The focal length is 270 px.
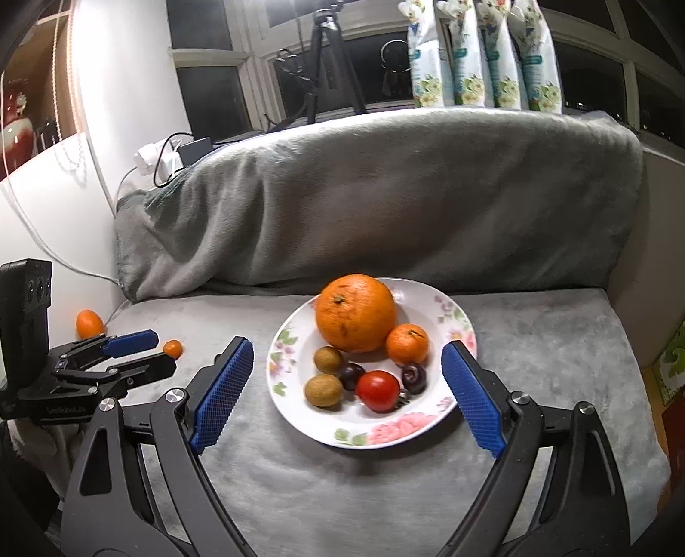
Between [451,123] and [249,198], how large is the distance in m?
0.219

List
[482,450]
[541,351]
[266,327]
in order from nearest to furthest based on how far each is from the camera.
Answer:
[482,450] < [541,351] < [266,327]

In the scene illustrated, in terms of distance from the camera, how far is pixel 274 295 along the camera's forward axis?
358mm

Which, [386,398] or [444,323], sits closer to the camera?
[386,398]

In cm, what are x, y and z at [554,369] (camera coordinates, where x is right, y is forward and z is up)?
(18.8, 17.0, -8.3)

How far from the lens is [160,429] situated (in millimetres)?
53

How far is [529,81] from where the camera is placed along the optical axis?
242 millimetres

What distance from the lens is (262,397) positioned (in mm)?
228

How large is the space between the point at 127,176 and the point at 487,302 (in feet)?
2.346

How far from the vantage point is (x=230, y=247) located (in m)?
0.316

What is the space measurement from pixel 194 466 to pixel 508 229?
0.283 m

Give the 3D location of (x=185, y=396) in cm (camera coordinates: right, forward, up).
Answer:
(-5.2, 7.0, -3.9)

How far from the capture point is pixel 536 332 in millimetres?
207

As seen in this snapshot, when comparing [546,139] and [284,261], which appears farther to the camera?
[284,261]

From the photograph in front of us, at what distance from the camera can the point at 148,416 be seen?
0.061 meters

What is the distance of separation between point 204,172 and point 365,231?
21.8cm

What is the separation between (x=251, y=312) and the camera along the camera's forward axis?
1.099 ft

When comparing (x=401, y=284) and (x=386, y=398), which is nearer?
(x=386, y=398)

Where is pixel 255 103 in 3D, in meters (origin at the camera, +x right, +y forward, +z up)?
(-0.356, 0.864, 0.706)

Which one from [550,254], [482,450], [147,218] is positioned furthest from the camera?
[147,218]

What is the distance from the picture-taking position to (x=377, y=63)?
2.716 ft

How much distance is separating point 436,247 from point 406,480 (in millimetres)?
218

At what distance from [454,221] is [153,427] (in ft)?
0.875
